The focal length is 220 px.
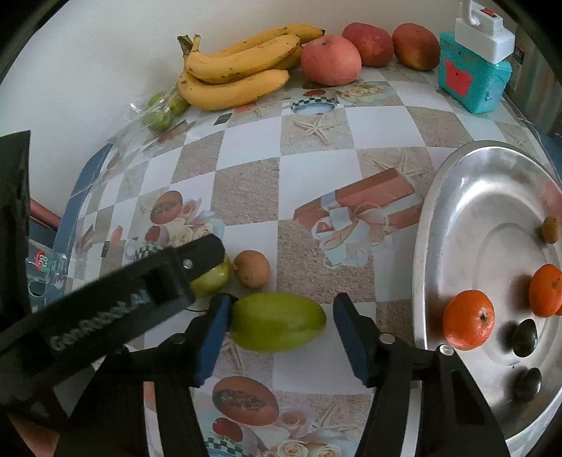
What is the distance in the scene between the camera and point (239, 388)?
128mm

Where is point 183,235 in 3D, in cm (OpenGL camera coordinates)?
(-9.0, 0.6, -18.9)

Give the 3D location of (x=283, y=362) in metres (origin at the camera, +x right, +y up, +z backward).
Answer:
(0.003, -0.080, -0.127)

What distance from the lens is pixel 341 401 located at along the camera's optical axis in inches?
4.18

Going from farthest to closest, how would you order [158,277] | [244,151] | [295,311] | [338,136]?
[244,151] → [338,136] → [295,311] → [158,277]

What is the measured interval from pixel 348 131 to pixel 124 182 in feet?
1.060

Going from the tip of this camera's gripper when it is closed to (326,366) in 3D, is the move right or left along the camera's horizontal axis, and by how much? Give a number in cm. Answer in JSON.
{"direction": "right", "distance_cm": 2.9}

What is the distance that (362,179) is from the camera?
0.152 metres

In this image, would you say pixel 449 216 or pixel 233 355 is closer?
pixel 449 216

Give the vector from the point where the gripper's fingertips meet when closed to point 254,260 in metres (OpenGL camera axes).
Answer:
(-0.017, 0.025, -0.006)

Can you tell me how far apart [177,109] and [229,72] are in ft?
0.430

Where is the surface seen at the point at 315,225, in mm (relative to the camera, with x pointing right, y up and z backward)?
(25, 12, -151)

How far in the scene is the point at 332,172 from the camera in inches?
6.34

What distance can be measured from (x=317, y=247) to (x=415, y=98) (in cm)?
20.6

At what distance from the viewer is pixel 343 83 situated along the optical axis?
19.4 centimetres

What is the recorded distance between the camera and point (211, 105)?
23.4 cm

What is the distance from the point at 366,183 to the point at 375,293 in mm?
81

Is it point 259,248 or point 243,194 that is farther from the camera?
point 243,194

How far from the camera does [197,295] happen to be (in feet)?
0.452

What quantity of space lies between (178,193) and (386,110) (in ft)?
0.769

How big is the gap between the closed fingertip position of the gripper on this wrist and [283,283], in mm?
18

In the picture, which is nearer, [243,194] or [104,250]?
[243,194]

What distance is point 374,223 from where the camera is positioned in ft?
0.456

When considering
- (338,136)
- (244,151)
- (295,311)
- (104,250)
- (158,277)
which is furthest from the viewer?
(104,250)

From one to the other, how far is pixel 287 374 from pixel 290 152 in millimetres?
177

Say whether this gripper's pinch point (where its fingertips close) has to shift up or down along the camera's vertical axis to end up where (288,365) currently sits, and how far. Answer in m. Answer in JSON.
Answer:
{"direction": "down", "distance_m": 0.045}

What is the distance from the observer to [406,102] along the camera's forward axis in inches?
6.49
